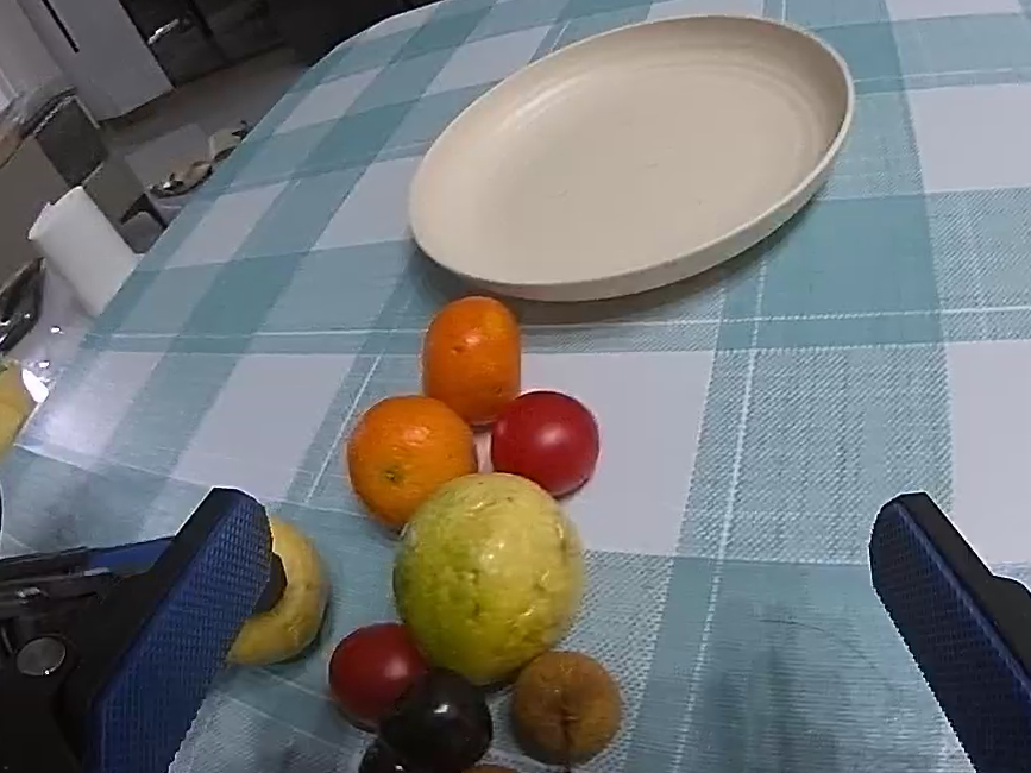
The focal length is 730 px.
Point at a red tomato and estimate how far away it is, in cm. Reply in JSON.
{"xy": [546, 440], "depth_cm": 22.7}
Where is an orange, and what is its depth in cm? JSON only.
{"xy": [407, 445], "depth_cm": 23.0}
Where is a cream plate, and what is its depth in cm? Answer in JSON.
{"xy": [639, 156], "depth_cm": 36.4}
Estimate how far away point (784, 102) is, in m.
0.343
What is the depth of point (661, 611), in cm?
20.2
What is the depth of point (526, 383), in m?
0.283
